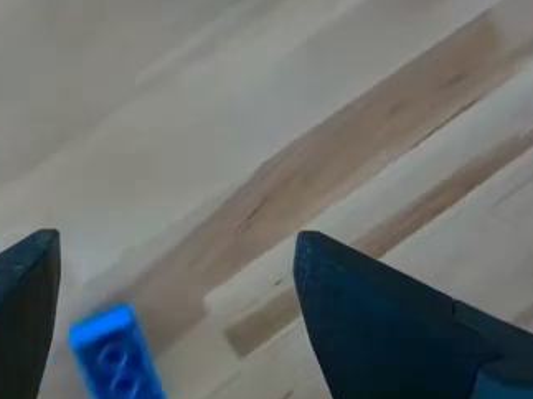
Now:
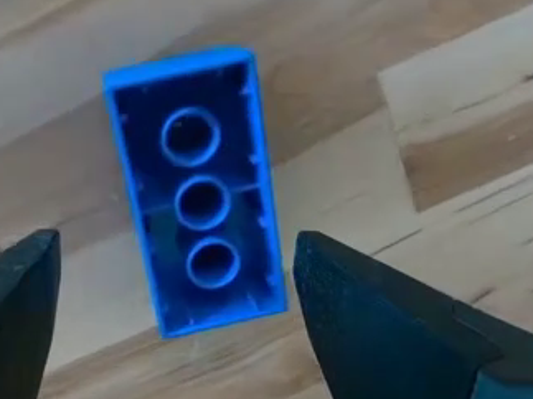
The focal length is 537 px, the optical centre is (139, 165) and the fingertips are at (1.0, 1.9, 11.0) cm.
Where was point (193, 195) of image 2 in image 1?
[119, 385]
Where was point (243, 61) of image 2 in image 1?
[128, 323]
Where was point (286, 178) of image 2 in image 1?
[162, 363]
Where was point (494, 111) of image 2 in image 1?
[264, 303]
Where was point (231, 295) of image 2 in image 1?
out of view
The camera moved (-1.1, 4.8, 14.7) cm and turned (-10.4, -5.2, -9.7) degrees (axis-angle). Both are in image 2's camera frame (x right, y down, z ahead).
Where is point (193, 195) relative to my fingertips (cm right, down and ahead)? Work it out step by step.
Same point in image 1: (119, 385)
Lens distortion: small
Without the rotation = (119, 385) rotated by (10.4, 5.2, 9.7) degrees = (141, 276)
Shift in y = 276 - 195 = 81 px
Pixels from centre = 276 - 165 = 111 px
Depth = (focal length * move down - pixels from centre * move ahead) / shift = (537 * 4.8 - 111 * 14.7) / 81 = (2577.6 - 1631.7) / 81 = 945.9 / 81 = 11.7 cm
Right of the camera = (x - centre x) * depth / focal length = (193 - 139) * 11.7 / 537 = 1.2 cm
Down from the camera = (y - centre y) * depth / focal length = (195 - 165) * 11.7 / 537 = 0.7 cm
Offset = (right, down, depth) - fingertips = (1.2, 0.7, 11.7) - (1.0, 1.9, 11.0) = (0.2, -1.2, 0.7) cm
Between the fingers? maybe
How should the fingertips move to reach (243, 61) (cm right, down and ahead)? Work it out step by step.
Same point in image 1: (128, 323)
Lens distortion: small
Without the rotation = (128, 323) rotated by (10.4, 5.2, 9.7) degrees = (159, 222)
Shift in y = 222 - 61 = 161 px
Pixels from centre = 222 - 165 = 57 px
Depth = (focal length * move down - pixels from centre * move ahead) / shift = (537 * 4.8 - 57 * 14.7) / 161 = (2577.6 - 837.9) / 161 = 1739.7 / 161 = 10.8 cm
Right of the camera = (x - centre x) * depth / focal length = (243 - 139) * 10.8 / 537 = 2.1 cm
Down from the camera = (y - centre y) * depth / focal length = (61 - 165) * 10.8 / 537 = -2.1 cm
Offset = (right, down, depth) - fingertips = (2.1, -2.1, 10.8) - (1.0, 1.9, 11.0) = (1.1, -4.0, -0.2) cm
Between the fingers? no
